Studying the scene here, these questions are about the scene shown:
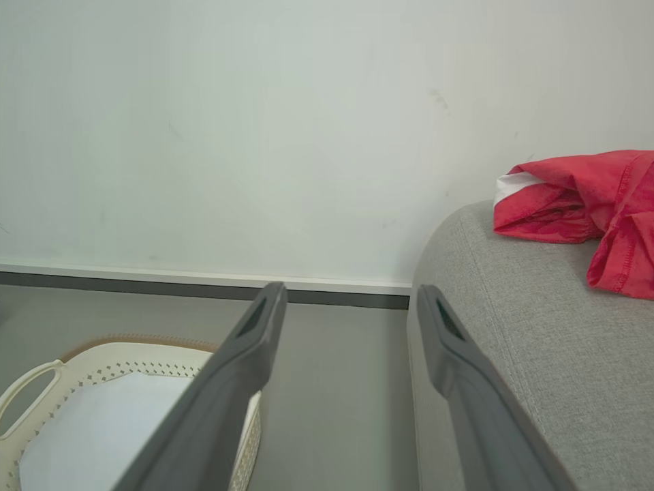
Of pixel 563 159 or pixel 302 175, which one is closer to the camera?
pixel 563 159

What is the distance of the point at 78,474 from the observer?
1.331 ft

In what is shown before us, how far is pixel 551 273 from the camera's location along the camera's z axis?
0.912 feet

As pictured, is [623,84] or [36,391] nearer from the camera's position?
[623,84]

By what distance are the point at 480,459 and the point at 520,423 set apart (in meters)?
0.01

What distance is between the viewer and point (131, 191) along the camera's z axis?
2.171 feet

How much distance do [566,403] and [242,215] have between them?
0.59m

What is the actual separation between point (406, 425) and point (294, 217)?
419mm

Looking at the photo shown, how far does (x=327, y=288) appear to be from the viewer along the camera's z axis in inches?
28.06

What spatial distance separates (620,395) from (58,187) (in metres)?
0.89

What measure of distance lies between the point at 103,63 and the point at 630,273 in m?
0.72

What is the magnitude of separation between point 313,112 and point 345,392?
18.64 inches

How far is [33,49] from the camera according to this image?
0.55 m

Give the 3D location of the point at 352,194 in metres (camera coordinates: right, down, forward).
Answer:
(0.044, -0.092, 0.601)

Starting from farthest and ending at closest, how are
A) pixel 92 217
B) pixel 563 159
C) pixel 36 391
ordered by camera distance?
pixel 92 217, pixel 36 391, pixel 563 159

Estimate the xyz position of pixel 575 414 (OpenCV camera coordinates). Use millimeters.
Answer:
(154, 104, 182)

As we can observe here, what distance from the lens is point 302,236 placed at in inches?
26.21

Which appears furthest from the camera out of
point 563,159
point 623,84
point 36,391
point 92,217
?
point 92,217

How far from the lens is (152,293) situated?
31.42 inches

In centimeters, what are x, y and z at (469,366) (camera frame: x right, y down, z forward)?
(3.3, 2.8, 7.2)

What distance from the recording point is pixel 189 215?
2.206 feet

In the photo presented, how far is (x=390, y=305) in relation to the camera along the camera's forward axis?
72.4 centimetres

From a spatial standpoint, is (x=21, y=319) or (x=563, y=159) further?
(x=21, y=319)
